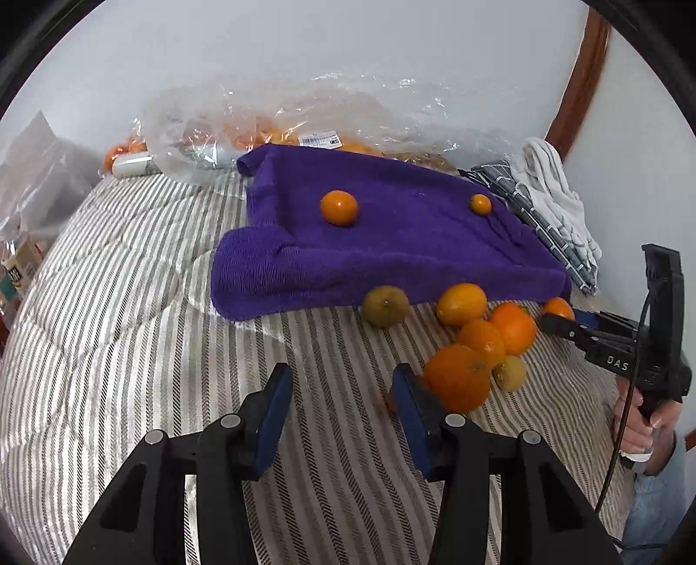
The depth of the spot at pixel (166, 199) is 21.3 centimeters.
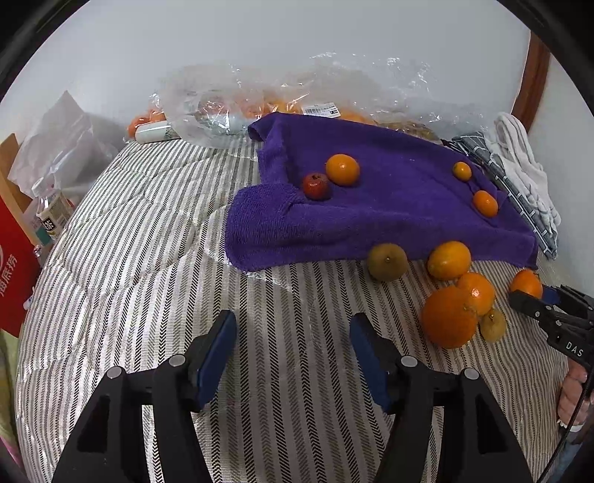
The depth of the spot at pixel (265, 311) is 12.7 centimeters.
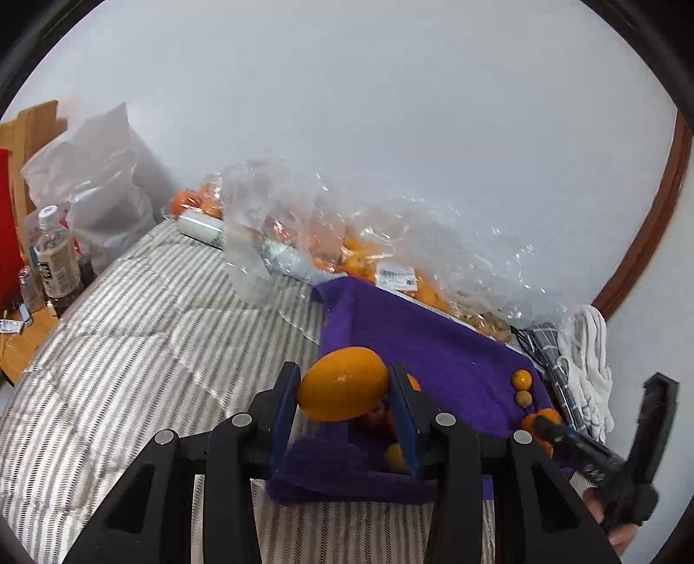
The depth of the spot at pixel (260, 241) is 27.2 centimeters.
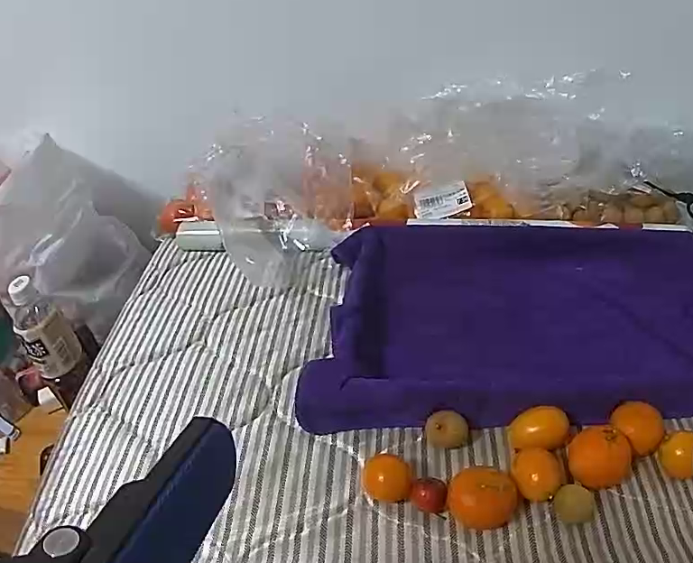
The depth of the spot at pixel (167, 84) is 62.4 centimeters.
